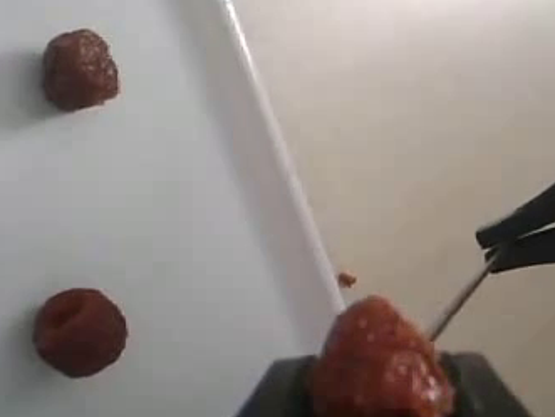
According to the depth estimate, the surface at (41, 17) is 271 mm from the camera.
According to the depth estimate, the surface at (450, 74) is 410 mm from the camera.
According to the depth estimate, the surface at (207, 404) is 309 mm from the camera.
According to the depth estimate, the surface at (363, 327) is 111 mm from the camera.
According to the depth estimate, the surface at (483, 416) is 94 mm from the camera.
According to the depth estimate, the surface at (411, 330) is 110 mm from the camera.
